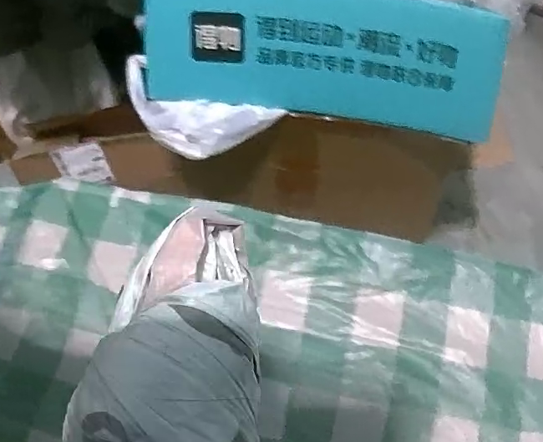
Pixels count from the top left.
Point <532, 329> — depth? Give it in inches. Just the number.
11.8
For point <376, 326> and point <347, 129>, which is farther from the camera?
point <347, 129>
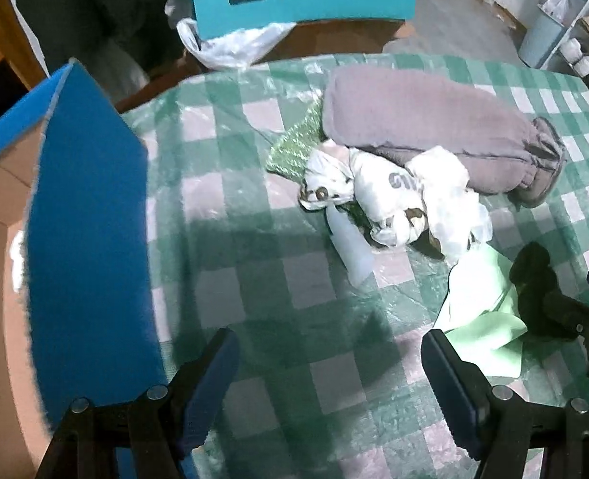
Point <307, 188> — depth? Give it in inches. Just the number.
7.3
For point <238, 35> and point <322, 207>, which is farther from the camera?
point <238, 35>
